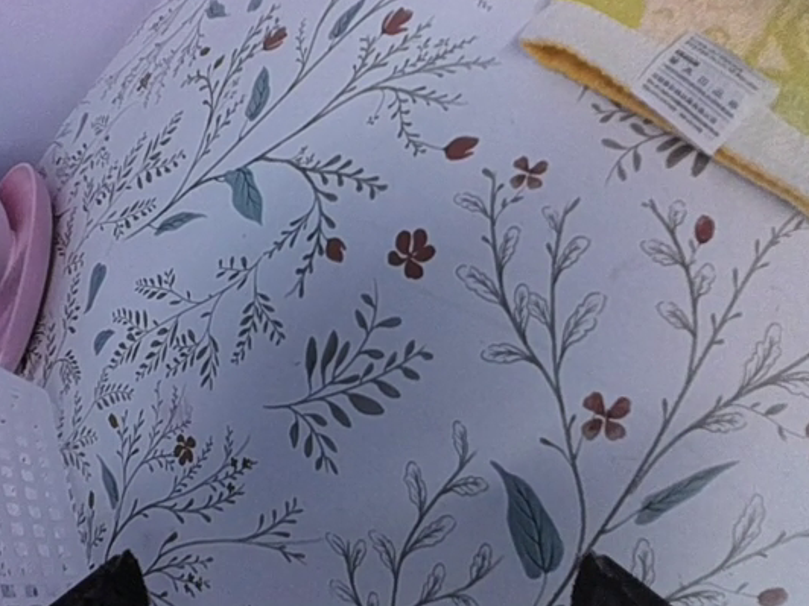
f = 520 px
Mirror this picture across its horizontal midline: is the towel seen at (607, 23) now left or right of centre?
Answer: right
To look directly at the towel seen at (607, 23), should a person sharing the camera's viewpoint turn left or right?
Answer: right
